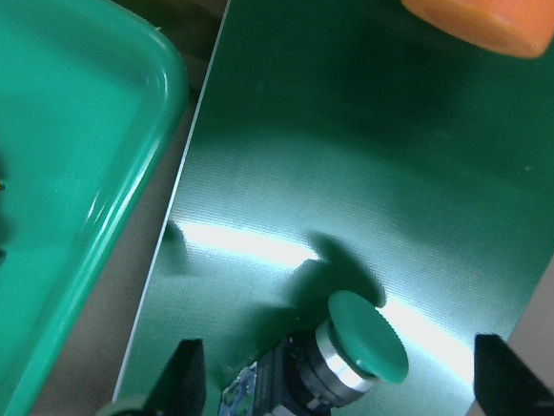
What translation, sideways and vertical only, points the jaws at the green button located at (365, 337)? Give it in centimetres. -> 1.0 centimetres to the right; 0.8 centimetres up.
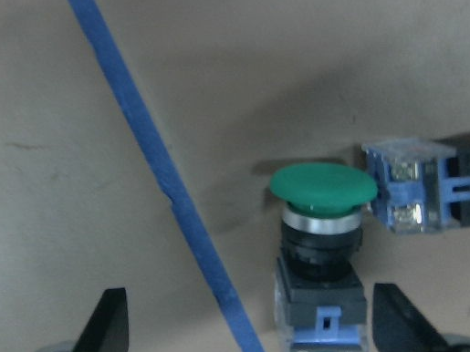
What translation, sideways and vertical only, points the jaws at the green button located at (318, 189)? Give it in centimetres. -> 2.4 centimetres to the right; 4.3 centimetres up.
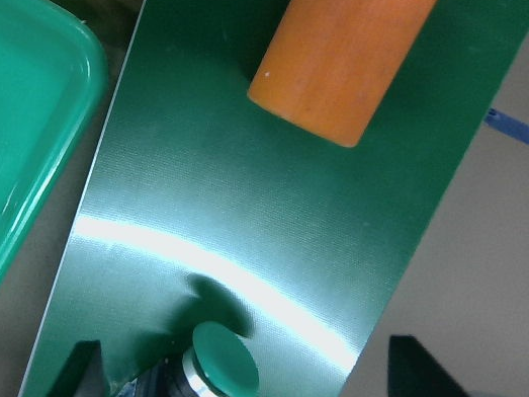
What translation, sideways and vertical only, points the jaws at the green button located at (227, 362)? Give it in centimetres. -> 0.3 centimetres to the left; 2.5 centimetres down.
